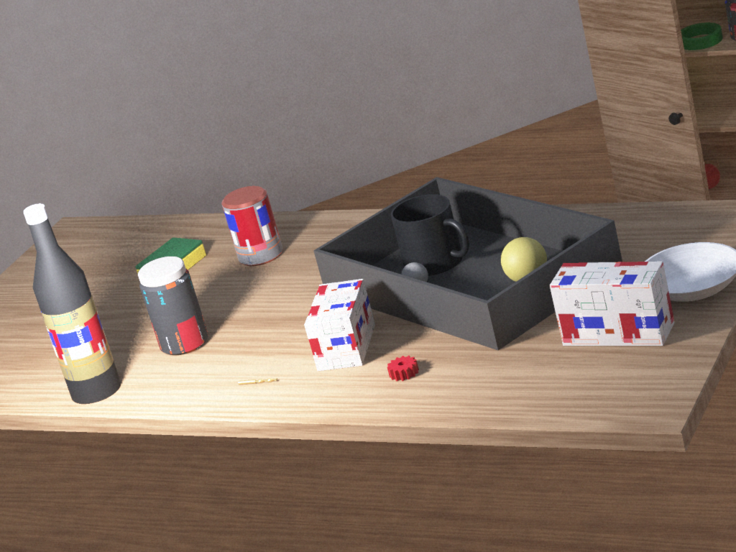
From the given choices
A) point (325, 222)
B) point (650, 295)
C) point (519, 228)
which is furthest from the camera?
point (325, 222)

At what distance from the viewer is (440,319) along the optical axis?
2820mm

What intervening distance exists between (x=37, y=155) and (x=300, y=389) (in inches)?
102.55

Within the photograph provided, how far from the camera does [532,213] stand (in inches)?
117.18

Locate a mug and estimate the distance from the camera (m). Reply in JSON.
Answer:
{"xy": [429, 233], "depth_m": 2.960}

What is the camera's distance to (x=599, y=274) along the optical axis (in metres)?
2.67

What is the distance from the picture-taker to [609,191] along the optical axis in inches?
203.75

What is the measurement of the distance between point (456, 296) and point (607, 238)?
0.25m

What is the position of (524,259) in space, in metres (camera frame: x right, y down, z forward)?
(0.224, -0.024, 2.858)

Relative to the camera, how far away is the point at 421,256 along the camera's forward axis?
2.98m

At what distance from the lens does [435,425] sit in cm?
261.0

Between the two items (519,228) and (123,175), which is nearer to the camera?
(519,228)

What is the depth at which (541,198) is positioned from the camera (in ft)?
17.17

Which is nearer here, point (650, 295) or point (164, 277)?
point (650, 295)

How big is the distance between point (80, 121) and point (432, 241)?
2444 millimetres

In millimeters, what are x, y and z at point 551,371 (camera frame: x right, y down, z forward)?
(245, 128, 2662)

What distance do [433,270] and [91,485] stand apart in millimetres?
1706

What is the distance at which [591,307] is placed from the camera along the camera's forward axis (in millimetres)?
2667
